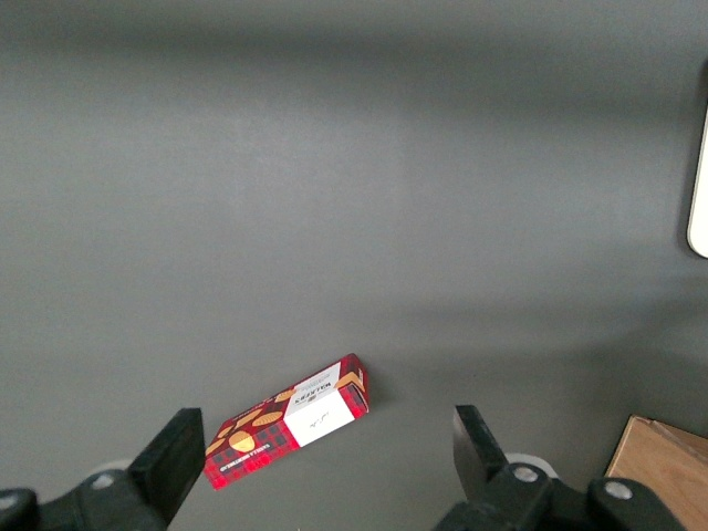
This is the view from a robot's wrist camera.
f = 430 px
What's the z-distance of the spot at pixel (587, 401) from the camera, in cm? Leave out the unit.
58.4

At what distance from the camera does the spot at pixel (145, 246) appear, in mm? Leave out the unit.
555

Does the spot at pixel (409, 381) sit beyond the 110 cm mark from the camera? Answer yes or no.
no

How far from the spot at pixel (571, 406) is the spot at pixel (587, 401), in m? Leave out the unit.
0.023

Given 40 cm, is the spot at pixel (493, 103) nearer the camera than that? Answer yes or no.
no

